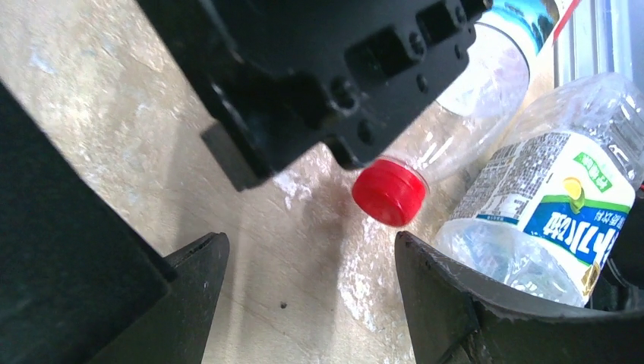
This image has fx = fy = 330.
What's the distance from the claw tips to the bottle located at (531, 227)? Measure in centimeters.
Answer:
10.0 cm
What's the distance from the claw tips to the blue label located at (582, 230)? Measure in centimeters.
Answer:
12.9 cm
